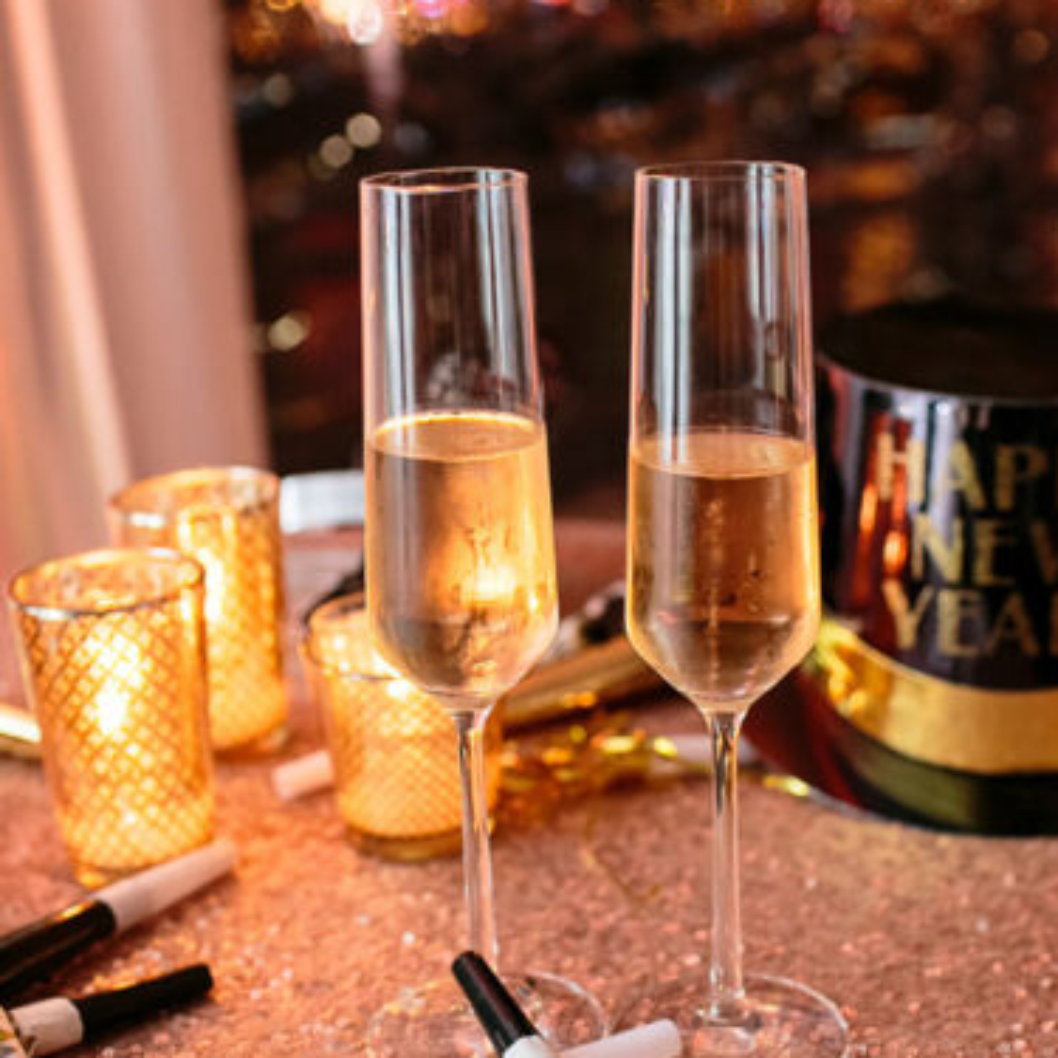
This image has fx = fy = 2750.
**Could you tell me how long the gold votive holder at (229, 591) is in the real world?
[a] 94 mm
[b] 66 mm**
a

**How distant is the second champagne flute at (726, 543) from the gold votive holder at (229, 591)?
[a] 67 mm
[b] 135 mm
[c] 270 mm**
c

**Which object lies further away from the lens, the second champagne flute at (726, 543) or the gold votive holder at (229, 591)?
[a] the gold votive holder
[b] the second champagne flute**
a

